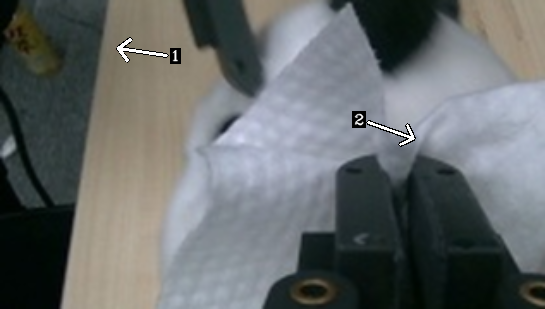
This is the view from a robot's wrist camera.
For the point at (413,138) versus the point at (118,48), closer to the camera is the point at (413,138).
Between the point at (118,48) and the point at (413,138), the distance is 32.6 centimeters.
